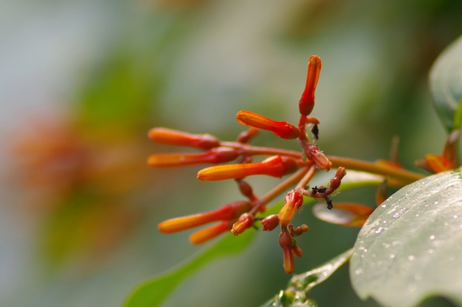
From the camera, how far is the cluster of tubular flowers at (x=268, y=166) in inches?
I'd estimate 4.6 in.
What's the camera's distance to the elongated red flower tube at (x=249, y=169) in inches?
Roughly 4.6 in from the viewpoint.
camera to pixel (x=171, y=226) distance pls
In inches, please.
Roughly 4.9 in from the viewpoint.
What's the camera's distance to pixel (x=389, y=247) in inches?
The depth is 3.5 in.
Checking: how far is pixel (x=452, y=250) from my camera right now in inches?
3.3 in from the camera.
Find the real distance, not the image one, between pixel (x=452, y=250) and the cluster of tubular flowers at (x=268, y=166). In inches, please.
My estimate is 1.6 in.
How far off is pixel (x=449, y=80) from whoever took this picture in inches?
Roughly 5.8 in.
